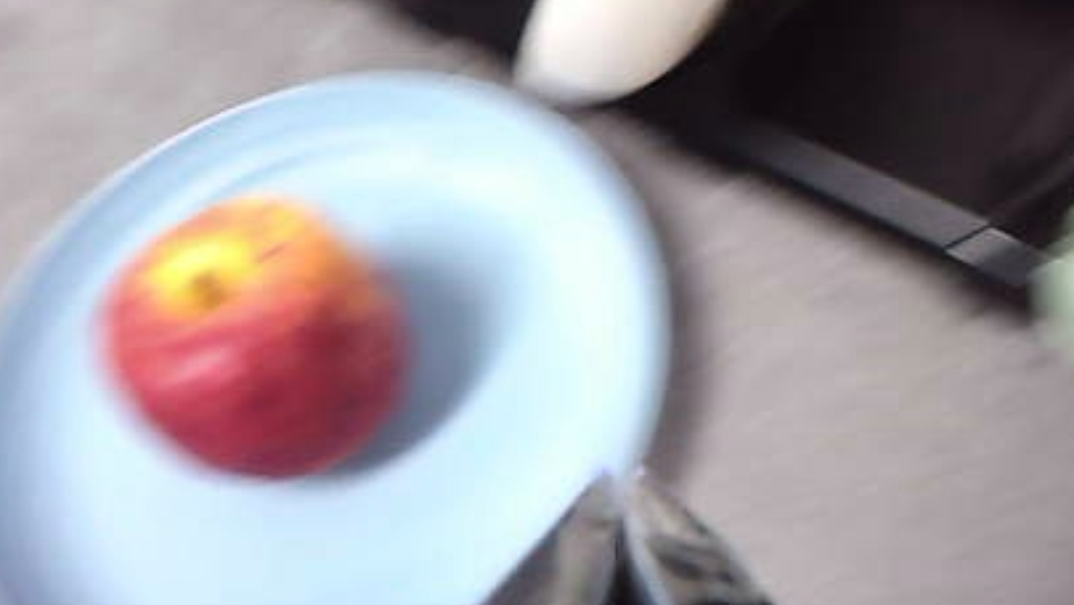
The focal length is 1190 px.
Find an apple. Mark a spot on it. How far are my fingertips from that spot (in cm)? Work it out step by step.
Where the fingertips would meet: at (622, 510), depth ≈ 13.4 cm
Apple: at (255, 330), depth ≈ 28.6 cm
Ahead = object depth − fingertip depth = 28.6 − 13.4 = 15.2 cm
Right of the fingertips ≈ -8.8 cm
Down from the fingertips ≈ -1.4 cm
Distance = √(ahead² + right² + down²) = √(15.2² + (-8.8)² + (-1.4)²) = 17.6 cm
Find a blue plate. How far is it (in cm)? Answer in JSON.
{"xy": [470, 314], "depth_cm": 35.9}
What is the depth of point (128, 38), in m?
0.441
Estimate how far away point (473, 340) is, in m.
0.355
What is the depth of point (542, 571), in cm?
10.6
